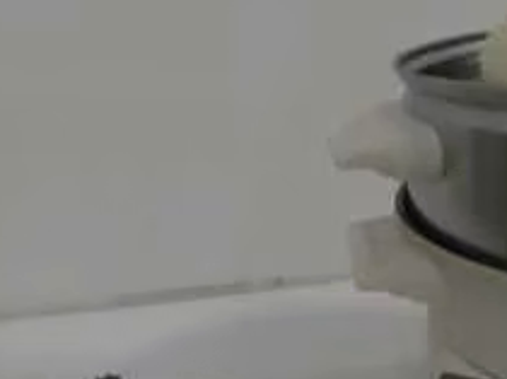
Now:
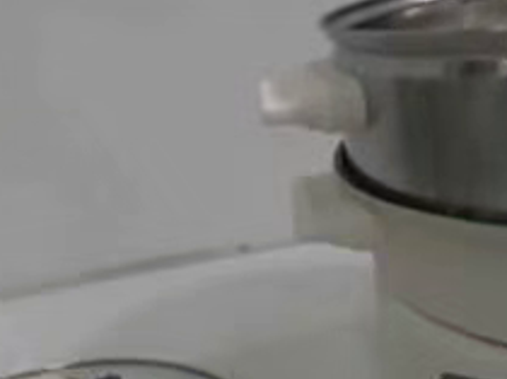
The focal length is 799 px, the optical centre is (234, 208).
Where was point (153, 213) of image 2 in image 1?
[189, 241]
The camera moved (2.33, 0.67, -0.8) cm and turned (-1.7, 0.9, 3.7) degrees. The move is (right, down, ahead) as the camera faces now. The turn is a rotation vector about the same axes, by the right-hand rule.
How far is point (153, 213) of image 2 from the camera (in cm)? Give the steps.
In image 1: (189, 241)
Lens distortion: small
Corrected for the turn = (189, 241) rotated by (1.7, -0.9, -3.7) degrees = (178, 221)
Disparity in x = 178 - 153 = 25 px
Pixels from centre = 178 - 234 = -56 px
Depth = (focal length * move right - pixels from centre * move ahead) / disparity = (799 * 2.33 - (-56) * (-0.8)) / 25 = (1861.67 - 44.8) / 25 = 1816.87 / 25 = 72.7 cm
